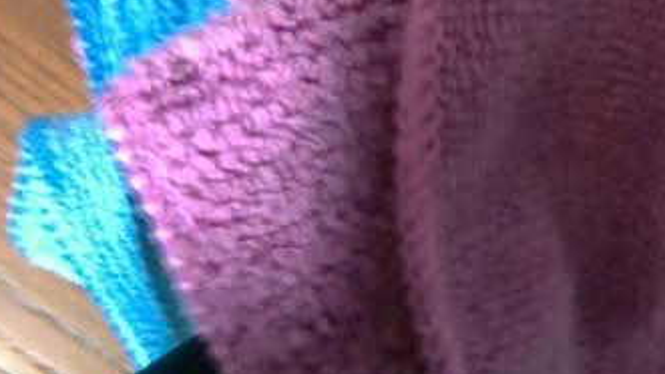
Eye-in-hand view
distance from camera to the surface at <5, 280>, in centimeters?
18.4 centimeters
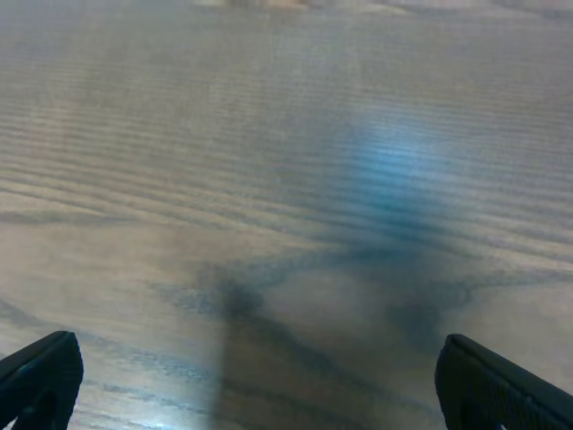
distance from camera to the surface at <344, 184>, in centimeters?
22.4 centimeters
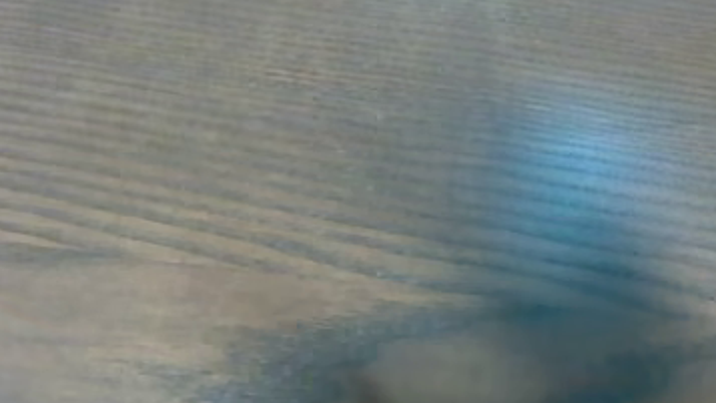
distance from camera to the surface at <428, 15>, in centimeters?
26.6 centimeters
